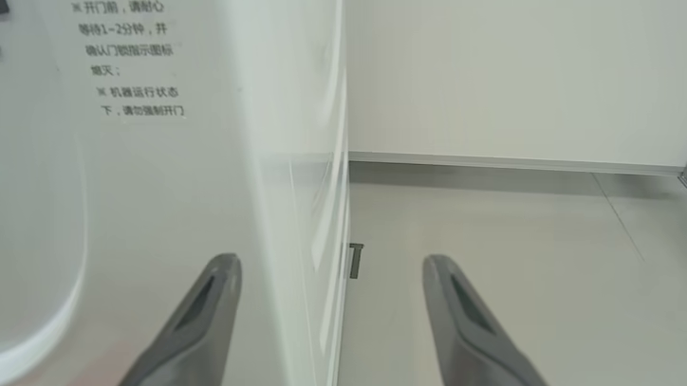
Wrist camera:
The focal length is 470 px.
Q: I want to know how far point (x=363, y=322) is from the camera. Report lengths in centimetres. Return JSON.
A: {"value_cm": 57.8}
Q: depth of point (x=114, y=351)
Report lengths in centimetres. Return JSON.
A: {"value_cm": 22.0}
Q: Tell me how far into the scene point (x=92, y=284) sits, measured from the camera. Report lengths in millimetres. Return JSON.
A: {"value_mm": 193}
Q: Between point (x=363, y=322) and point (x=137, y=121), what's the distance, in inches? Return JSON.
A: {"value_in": 18.8}
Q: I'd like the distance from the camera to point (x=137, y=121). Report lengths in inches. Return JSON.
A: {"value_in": 5.8}
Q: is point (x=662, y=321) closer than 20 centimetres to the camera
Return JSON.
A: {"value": false}
